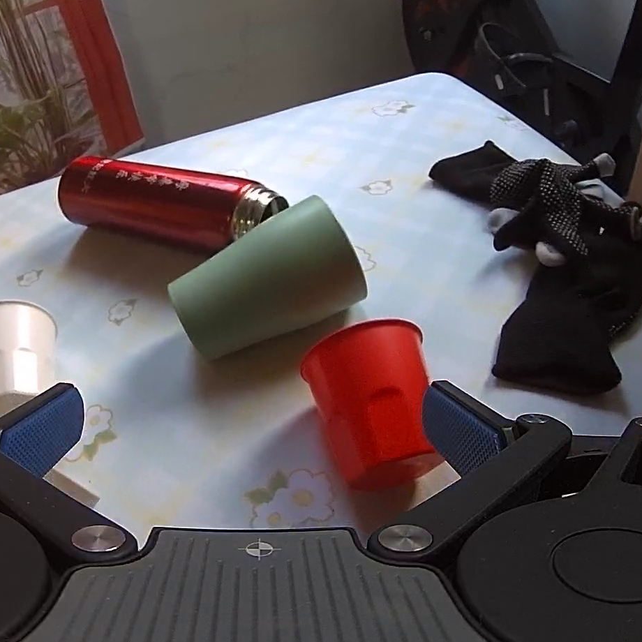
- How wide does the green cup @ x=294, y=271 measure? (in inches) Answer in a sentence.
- For the green cup @ x=294, y=271, the width is 2.4 in.
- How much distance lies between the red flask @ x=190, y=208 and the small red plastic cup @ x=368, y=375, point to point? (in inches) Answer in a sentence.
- The actual distance between the red flask @ x=190, y=208 and the small red plastic cup @ x=368, y=375 is close to 7.6 in.
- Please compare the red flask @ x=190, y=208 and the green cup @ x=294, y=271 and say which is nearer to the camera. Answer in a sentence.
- Measured from the camera, the closer of the red flask @ x=190, y=208 and the green cup @ x=294, y=271 is the green cup.
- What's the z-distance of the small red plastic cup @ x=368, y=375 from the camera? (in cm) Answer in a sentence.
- Seen from the camera, the small red plastic cup @ x=368, y=375 lies at a depth of 22.8 cm.
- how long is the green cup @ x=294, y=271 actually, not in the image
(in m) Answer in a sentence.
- The span of the green cup @ x=294, y=271 along its longest direction is 0.104 m.
